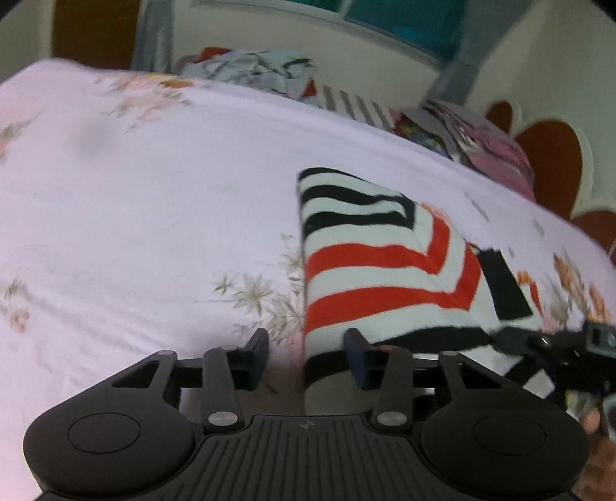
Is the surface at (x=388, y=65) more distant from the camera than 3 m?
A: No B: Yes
A
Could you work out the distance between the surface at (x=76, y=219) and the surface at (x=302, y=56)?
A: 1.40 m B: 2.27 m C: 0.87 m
A
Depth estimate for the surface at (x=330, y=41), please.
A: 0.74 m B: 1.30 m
B
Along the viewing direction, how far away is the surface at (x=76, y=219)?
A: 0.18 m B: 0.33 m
A
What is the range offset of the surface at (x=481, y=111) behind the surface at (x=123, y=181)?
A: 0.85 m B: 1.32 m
B
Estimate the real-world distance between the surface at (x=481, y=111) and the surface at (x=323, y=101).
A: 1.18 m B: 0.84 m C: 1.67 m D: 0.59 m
A
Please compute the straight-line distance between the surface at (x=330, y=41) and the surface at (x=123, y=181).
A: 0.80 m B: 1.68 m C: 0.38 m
B
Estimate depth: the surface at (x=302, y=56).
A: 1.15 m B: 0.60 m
A
